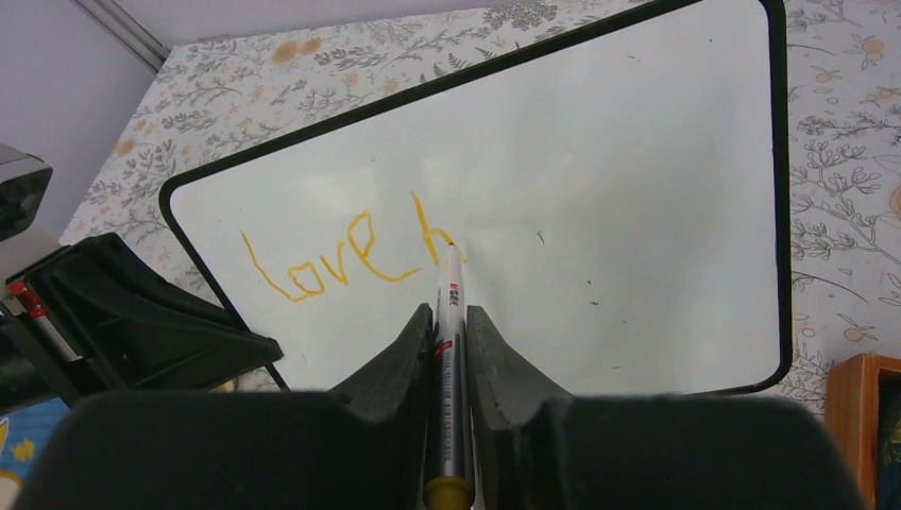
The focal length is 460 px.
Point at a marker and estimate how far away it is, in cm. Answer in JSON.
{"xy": [448, 489], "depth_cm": 8.2}
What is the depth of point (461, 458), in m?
0.089
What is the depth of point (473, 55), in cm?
48.0
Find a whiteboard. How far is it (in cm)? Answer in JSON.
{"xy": [583, 164], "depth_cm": 20.6}
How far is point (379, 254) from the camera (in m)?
0.242
